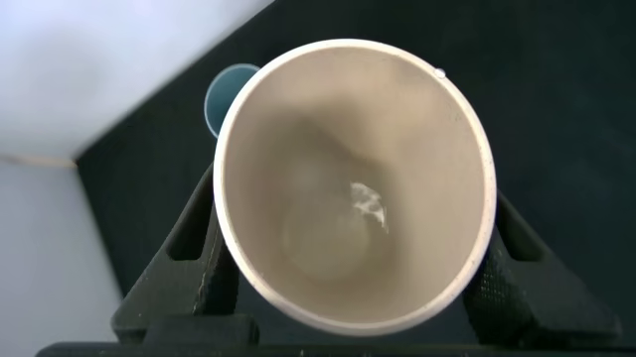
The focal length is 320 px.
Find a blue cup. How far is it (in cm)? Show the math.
Pixel: (229, 82)
Edge pixels: (207, 122), (242, 63)
Apparent size = √((242 − 207)² + (122 − 63)²) = 69 px
True size ≈ 6.1 cm
Distance from the camera = focal length × true size / apparent size = 320 × 6.1 / 69 = 28.3 cm
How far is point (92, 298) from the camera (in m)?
0.428
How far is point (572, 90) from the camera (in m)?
0.284
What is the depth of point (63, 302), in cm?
39.7
